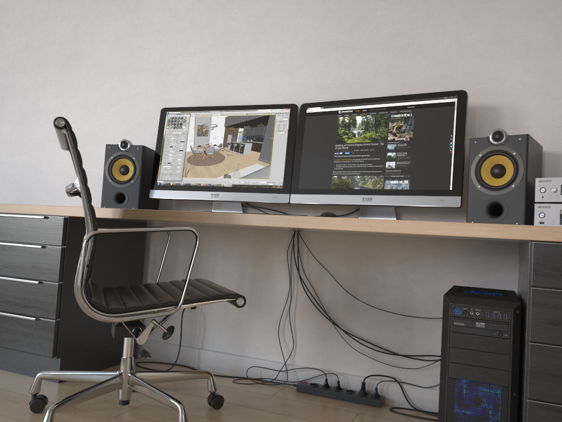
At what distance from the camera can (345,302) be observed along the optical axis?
2173 mm

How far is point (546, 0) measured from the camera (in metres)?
1.94

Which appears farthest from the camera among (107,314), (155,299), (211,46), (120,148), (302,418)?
(211,46)

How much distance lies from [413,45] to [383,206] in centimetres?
72

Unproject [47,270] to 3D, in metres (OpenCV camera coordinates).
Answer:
(-0.99, 0.25, 2.08)

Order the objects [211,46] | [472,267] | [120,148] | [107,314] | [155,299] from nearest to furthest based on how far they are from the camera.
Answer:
1. [107,314]
2. [155,299]
3. [472,267]
4. [120,148]
5. [211,46]

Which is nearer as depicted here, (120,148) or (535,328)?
(535,328)

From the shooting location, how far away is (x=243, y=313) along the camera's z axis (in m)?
2.37

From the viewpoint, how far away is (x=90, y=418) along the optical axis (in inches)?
67.4

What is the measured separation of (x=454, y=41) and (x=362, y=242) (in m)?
0.93

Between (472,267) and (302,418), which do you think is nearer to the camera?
(302,418)

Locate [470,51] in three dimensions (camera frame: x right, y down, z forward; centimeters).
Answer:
(79, -66, 204)

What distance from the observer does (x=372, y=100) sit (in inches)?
81.2

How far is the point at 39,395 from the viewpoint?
5.76 feet

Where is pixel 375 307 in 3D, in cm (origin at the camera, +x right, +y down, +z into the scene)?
(40, 41, 207)

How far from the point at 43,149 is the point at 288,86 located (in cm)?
162

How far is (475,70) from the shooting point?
203cm

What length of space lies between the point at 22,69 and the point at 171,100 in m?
1.19

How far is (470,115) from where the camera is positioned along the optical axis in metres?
2.02

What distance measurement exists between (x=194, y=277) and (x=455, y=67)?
5.13 ft

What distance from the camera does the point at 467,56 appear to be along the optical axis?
204 cm

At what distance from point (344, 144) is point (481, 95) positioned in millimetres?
593

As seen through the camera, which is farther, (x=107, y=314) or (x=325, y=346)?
(x=325, y=346)
